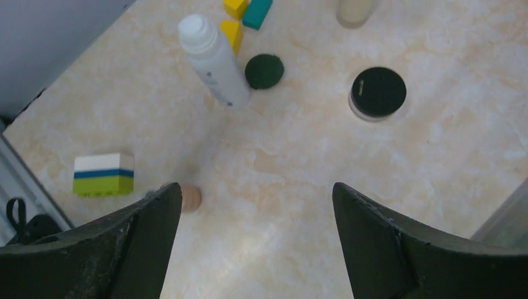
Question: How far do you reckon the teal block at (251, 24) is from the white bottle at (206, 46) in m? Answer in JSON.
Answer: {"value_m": 0.175}

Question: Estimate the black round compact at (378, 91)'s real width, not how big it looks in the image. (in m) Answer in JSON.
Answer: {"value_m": 0.066}

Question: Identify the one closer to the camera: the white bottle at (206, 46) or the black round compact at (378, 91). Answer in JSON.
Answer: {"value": "white bottle"}

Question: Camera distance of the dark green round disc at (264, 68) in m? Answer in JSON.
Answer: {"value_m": 0.361}

